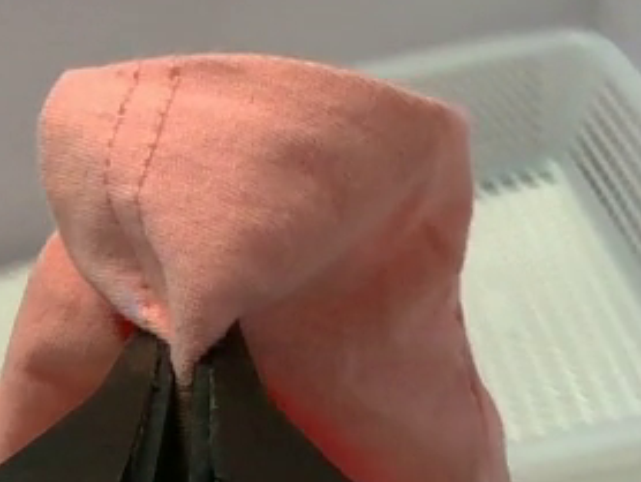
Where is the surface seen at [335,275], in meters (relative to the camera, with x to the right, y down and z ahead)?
(0.002, 0.005, 0.142)

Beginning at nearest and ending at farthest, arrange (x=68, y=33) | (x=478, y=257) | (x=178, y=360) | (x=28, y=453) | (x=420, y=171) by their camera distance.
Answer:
(x=28, y=453) < (x=178, y=360) < (x=420, y=171) < (x=68, y=33) < (x=478, y=257)

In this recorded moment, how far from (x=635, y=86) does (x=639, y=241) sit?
4.34 inches

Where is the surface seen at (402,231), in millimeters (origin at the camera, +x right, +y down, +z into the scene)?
(13, -2, 151)

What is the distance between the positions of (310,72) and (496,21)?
624 mm

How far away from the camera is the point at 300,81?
5.10 inches

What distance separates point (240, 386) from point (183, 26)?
0.570 m

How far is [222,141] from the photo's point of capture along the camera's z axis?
0.409 feet

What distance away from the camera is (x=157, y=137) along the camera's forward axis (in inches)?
4.89

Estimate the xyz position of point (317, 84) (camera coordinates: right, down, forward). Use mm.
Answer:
(-1, -22, 130)

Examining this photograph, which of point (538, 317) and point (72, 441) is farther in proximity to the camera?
point (538, 317)

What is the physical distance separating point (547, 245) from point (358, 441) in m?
0.570

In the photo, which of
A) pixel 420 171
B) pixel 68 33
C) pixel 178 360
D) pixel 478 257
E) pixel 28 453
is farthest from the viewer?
pixel 478 257

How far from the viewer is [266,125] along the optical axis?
0.126 m

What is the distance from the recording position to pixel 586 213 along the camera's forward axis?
0.717 m

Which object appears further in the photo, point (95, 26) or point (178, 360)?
point (95, 26)

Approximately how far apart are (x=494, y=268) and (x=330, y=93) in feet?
1.889

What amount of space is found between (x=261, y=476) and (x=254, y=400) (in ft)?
0.077

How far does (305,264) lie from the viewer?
0.130 meters

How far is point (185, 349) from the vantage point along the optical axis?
12.1 cm

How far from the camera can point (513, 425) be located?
1.967 ft

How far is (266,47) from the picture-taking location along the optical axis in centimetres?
67.8

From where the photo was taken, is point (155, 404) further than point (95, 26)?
No
